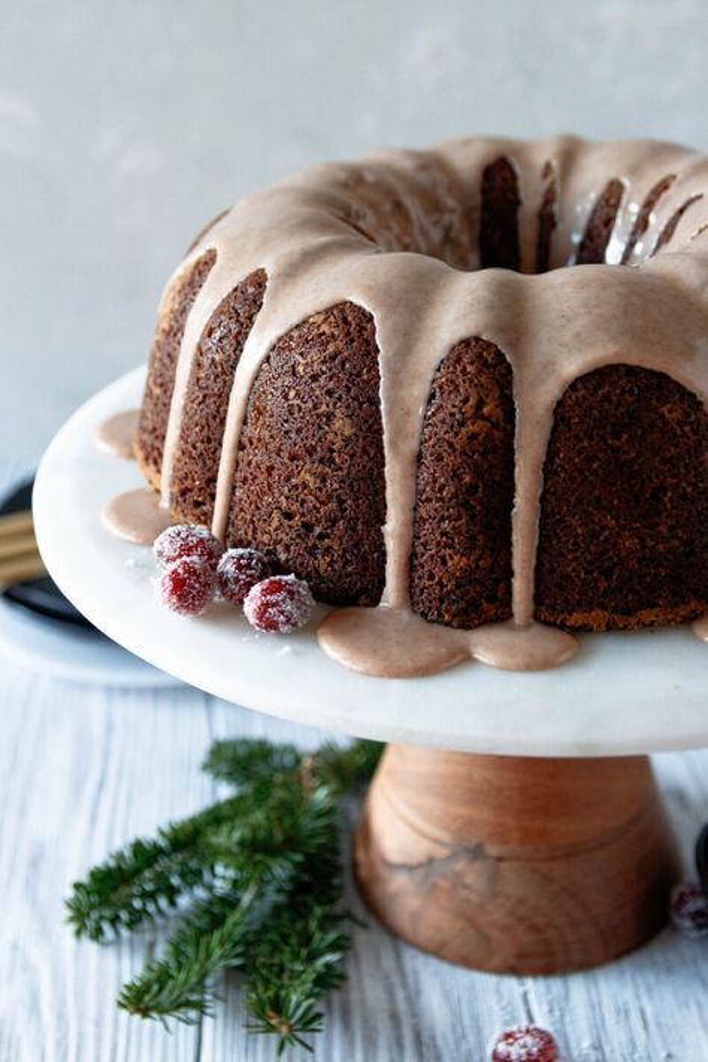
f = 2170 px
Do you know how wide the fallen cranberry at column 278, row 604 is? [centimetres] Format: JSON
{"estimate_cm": 1.7}

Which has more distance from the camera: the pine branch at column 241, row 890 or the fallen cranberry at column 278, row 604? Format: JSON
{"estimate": "pine branch"}

